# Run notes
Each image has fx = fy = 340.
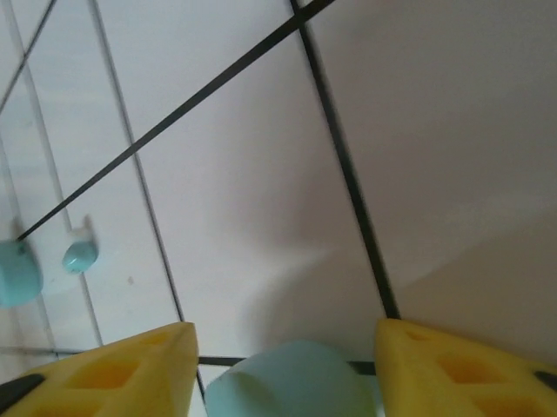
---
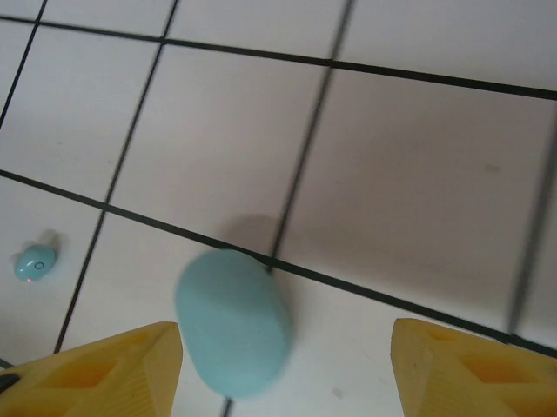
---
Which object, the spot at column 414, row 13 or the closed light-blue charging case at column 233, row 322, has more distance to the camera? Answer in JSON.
{"answer": "spot at column 414, row 13"}
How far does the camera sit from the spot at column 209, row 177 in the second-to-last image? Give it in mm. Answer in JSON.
{"answer_mm": 128}
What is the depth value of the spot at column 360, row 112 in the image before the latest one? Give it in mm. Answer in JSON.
{"answer_mm": 88}
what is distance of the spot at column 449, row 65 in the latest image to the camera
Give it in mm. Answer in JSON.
{"answer_mm": 152}
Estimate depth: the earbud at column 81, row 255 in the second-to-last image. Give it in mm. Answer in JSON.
{"answer_mm": 191}
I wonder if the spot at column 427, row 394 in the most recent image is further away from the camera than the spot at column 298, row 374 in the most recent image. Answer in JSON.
{"answer": false}
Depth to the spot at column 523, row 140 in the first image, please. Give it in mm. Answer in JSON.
{"answer_mm": 68}
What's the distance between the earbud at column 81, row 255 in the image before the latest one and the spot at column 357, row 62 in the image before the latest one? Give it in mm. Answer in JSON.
{"answer_mm": 178}
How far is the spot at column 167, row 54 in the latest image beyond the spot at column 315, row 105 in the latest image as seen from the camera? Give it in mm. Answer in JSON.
{"answer_mm": 27}
